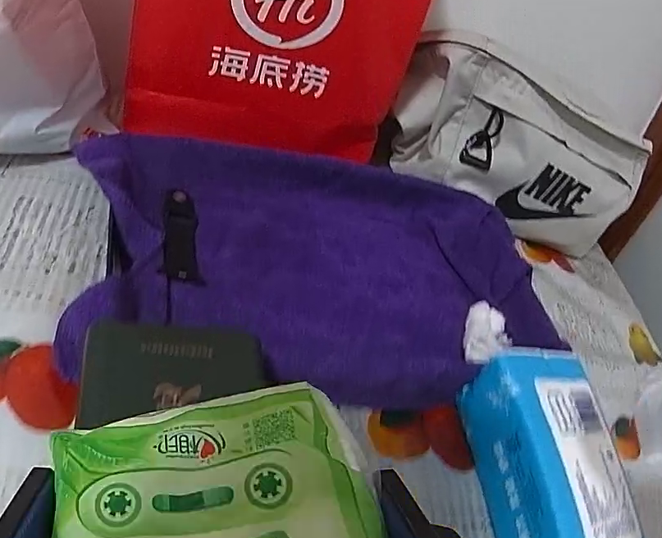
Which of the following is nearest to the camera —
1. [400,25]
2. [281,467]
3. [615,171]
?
[281,467]

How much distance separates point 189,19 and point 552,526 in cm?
41.3

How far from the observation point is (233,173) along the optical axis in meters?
0.391

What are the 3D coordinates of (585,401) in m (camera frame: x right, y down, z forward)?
(0.171, 0.077, 0.294)

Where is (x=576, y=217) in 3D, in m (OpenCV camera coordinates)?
(0.285, -0.067, 0.532)

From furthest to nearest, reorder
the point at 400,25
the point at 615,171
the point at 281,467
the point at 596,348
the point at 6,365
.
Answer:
the point at 615,171, the point at 596,348, the point at 400,25, the point at 6,365, the point at 281,467

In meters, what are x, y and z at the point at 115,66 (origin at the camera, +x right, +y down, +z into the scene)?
(-0.179, -0.187, 0.394)

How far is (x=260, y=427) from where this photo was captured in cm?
10.7

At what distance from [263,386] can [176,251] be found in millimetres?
147

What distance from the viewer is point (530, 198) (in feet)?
1.638

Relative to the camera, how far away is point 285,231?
383mm

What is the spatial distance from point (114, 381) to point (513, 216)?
17.52 inches

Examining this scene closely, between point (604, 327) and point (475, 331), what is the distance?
0.835 feet

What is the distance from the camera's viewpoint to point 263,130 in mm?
427

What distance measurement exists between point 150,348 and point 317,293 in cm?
16.4

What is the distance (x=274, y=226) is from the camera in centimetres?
38.1

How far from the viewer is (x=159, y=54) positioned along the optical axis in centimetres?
36.5

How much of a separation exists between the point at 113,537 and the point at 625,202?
64.5cm

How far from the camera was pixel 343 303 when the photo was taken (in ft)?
1.148

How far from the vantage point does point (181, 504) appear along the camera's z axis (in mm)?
90

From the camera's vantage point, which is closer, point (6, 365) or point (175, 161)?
point (6, 365)

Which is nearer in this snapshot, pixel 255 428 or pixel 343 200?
pixel 255 428

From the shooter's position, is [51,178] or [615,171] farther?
[615,171]
